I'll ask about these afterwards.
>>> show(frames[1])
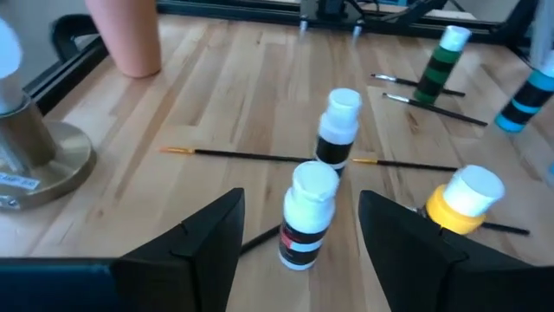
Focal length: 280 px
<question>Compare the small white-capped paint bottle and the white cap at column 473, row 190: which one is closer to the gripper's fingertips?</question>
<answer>The small white-capped paint bottle.</answer>
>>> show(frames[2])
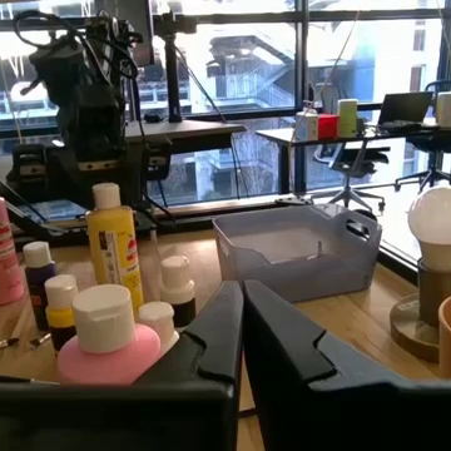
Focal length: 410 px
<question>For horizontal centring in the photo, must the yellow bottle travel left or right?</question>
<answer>Right.</answer>
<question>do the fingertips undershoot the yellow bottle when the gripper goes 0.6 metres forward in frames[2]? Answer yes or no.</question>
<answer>No.</answer>
